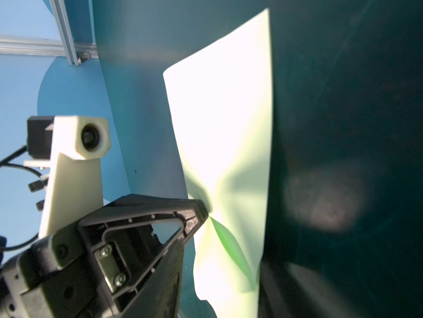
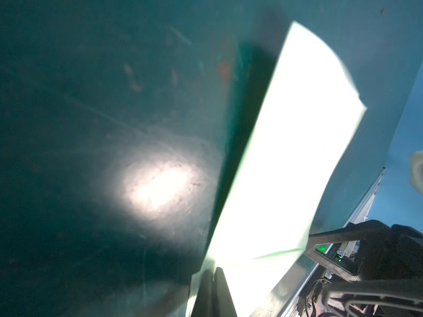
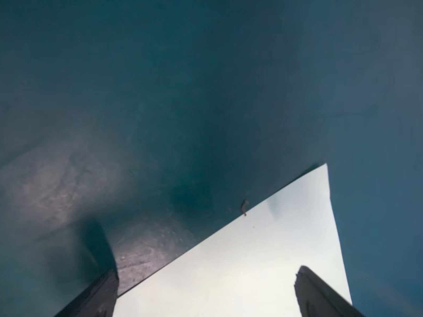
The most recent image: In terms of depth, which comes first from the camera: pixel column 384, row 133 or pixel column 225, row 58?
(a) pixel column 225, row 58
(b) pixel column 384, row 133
a

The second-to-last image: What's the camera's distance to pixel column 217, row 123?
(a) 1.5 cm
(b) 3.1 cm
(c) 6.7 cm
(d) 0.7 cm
c

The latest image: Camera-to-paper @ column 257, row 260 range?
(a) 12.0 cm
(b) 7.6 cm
a

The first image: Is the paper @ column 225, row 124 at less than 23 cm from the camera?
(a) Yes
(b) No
a

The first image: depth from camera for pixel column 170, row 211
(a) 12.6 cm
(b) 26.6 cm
a

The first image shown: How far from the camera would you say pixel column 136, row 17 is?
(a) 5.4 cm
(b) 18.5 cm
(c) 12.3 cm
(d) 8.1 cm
b

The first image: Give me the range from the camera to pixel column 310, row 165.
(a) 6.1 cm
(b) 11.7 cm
a

